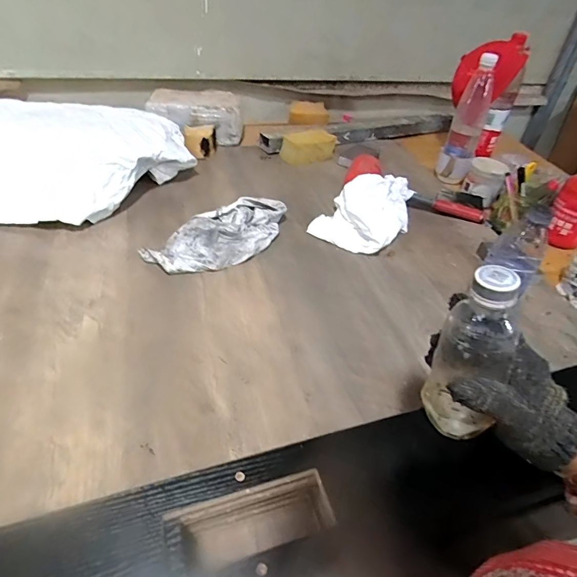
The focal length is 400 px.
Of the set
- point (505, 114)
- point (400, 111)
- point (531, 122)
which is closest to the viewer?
point (505, 114)

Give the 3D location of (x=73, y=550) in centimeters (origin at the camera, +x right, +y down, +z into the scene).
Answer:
(-15.3, 18.6, 28.7)

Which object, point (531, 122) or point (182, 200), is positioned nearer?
point (182, 200)

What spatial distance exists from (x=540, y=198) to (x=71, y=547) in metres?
0.978

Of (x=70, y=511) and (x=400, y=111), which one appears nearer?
(x=70, y=511)

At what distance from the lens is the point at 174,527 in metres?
0.315

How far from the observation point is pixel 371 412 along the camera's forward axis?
520 mm

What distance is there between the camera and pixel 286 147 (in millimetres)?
1012

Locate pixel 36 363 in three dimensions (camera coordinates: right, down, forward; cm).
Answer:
(-32.5, 9.6, 52.1)

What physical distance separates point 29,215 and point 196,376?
0.470 m

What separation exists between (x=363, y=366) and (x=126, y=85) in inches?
39.22

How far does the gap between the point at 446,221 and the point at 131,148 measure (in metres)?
0.673

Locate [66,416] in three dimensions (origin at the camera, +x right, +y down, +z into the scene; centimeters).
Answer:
(-26.1, 15.1, 47.6)

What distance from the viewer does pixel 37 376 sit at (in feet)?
1.661

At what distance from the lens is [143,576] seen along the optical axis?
28.3cm

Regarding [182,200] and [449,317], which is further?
[182,200]

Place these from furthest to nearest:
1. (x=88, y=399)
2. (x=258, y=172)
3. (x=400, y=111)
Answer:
(x=400, y=111) → (x=258, y=172) → (x=88, y=399)

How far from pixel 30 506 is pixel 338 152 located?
0.964m

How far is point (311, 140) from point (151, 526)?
0.927 meters

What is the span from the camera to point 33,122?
0.817 metres

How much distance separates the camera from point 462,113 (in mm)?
1008

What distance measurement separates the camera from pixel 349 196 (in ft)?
2.569

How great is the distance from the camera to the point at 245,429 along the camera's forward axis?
478 mm
